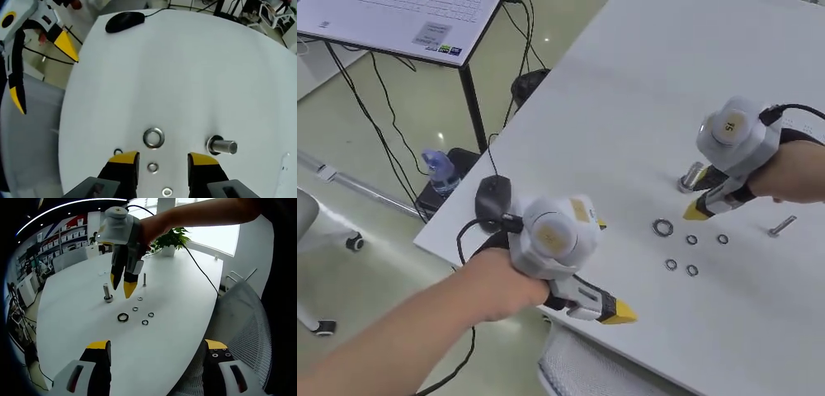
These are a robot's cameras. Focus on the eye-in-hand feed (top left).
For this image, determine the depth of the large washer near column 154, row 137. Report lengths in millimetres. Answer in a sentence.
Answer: In this image, the depth of the large washer near column 154, row 137 is roughly 195 mm.
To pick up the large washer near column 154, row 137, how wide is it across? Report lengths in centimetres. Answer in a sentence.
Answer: To fit around the large washer near column 154, row 137, the fingers should spread 3.6 cm.
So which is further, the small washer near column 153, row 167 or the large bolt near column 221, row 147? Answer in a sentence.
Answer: Between the small washer near column 153, row 167 and the large bolt near column 221, row 147, the greater distance from the camera belongs to the small washer.
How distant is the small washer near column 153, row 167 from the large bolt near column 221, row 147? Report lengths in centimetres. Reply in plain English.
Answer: Straight-line distance, the large bolt near column 221, row 147 to the small washer near column 153, row 167: 11.5 cm.
